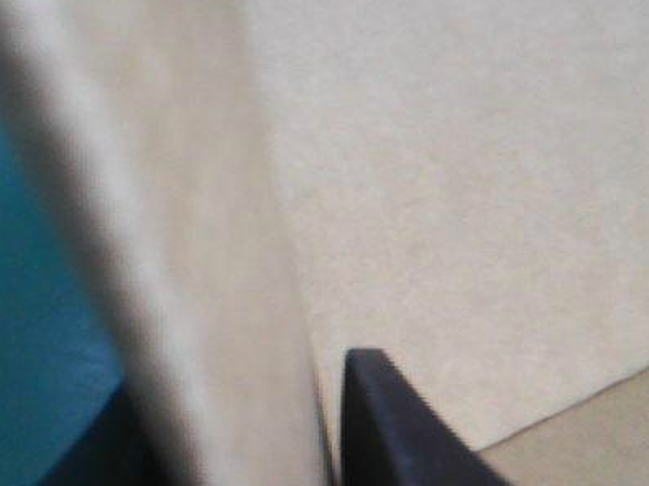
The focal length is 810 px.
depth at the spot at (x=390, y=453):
8.9 cm.
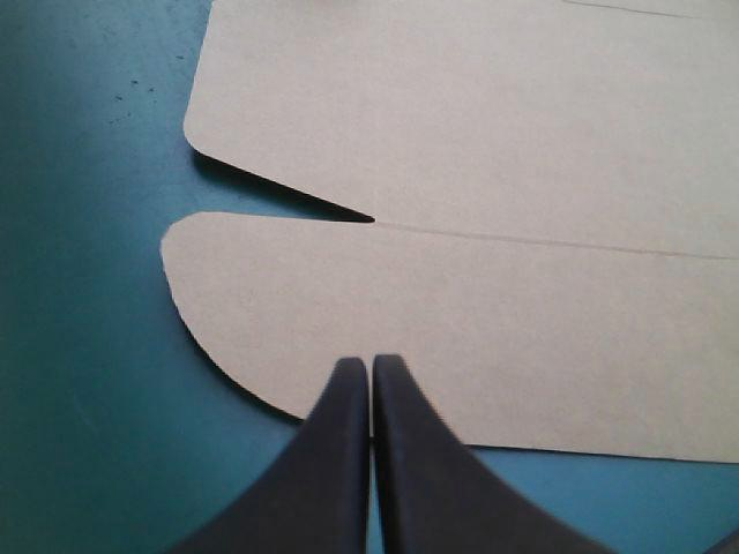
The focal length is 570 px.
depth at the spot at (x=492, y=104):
31.8 cm.
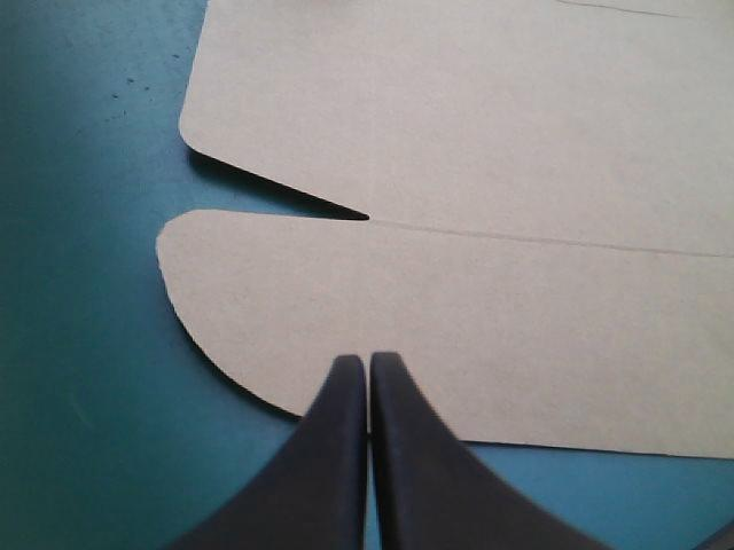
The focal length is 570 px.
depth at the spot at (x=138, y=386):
22.6 cm.
